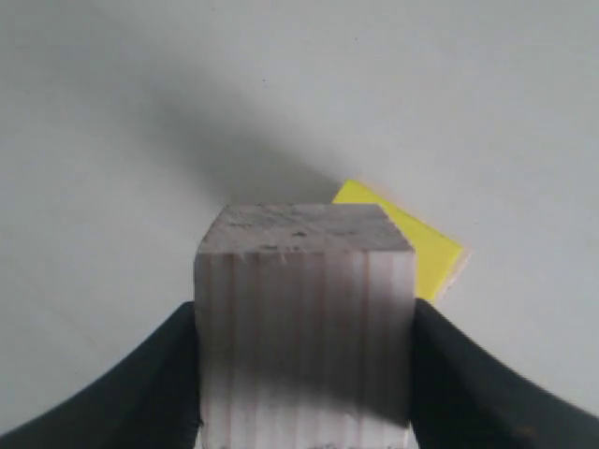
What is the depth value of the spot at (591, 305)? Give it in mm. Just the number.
325
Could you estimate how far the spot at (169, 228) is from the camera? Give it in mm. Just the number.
375
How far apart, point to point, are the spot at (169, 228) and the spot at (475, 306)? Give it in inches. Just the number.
9.5
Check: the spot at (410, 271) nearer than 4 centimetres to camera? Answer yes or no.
no
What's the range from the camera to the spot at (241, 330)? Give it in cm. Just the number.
9.8
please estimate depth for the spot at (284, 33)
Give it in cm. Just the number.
37.8
